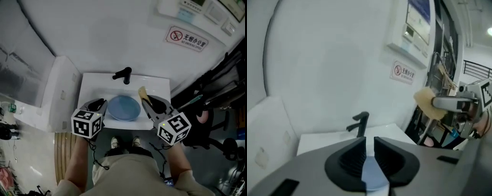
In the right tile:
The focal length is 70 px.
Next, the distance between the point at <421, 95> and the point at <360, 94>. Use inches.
11.7 in.

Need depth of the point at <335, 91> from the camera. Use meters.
0.335 m.

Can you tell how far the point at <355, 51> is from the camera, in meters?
0.305 m.

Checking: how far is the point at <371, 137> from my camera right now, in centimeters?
43.9 cm.

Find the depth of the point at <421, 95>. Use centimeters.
16.0 cm.

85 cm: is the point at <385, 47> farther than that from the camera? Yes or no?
No.

